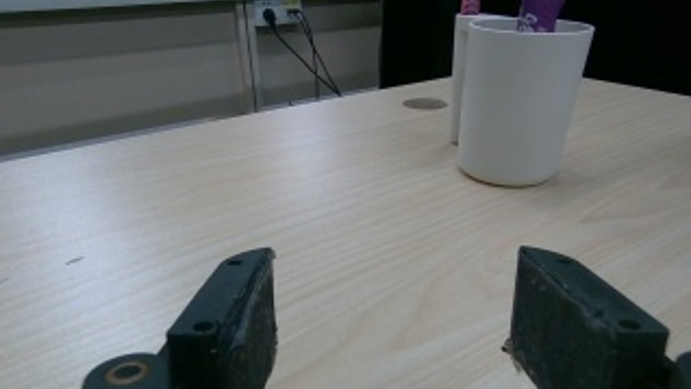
How far into the scene is the cup at (522,66), counting from the camera in metres? -> 0.27 m.
What's the grasp width for the cup at (522,66) in metres? -> 0.07 m.
